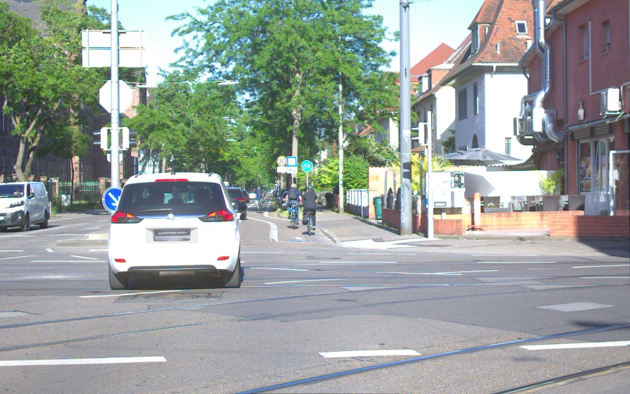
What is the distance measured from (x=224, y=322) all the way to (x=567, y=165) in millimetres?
30971

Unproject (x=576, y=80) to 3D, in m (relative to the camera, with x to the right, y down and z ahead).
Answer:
(9.15, -3.89, 39.05)

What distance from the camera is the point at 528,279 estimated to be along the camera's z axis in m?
17.9

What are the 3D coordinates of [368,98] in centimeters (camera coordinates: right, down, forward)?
(326, -547, 6594)

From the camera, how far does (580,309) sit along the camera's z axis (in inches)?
529

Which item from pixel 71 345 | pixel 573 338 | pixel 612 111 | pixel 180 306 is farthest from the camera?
pixel 612 111

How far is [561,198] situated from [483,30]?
71.0ft

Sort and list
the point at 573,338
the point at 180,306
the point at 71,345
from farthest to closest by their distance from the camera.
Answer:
the point at 180,306, the point at 573,338, the point at 71,345

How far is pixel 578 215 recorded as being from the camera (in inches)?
1307

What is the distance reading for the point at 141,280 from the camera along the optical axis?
1546 cm

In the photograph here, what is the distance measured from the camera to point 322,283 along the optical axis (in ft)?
55.6

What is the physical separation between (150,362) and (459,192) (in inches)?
942

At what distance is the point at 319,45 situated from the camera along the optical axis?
61.6m

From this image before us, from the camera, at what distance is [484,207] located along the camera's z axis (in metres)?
32.6

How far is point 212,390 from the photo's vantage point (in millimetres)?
8371

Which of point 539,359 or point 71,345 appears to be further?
point 71,345

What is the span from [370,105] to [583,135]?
91.8 ft

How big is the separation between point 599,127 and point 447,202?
22.8 ft

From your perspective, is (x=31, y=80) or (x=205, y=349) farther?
(x=31, y=80)

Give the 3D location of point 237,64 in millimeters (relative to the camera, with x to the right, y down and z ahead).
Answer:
(-4538, -7629, 67434)

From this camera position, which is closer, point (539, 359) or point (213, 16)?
point (539, 359)

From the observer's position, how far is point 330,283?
17.0 m

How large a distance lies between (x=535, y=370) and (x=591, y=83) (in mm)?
29433
